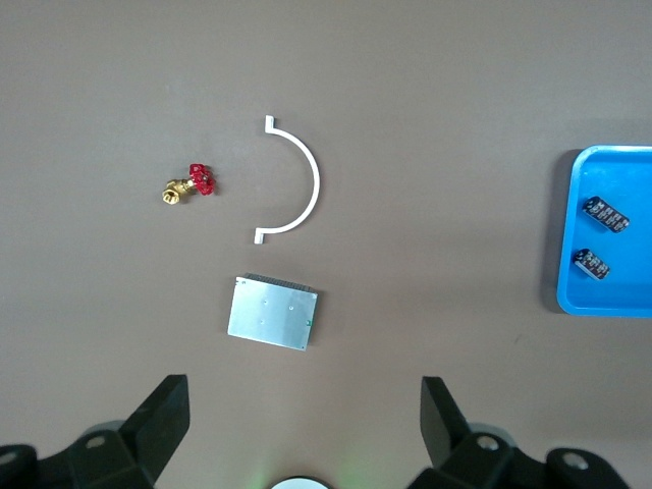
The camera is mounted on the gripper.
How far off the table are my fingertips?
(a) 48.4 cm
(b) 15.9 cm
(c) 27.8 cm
a
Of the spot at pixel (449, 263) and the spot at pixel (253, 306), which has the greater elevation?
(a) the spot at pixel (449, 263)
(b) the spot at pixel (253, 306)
b
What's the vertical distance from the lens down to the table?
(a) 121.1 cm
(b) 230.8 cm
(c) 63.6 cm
c
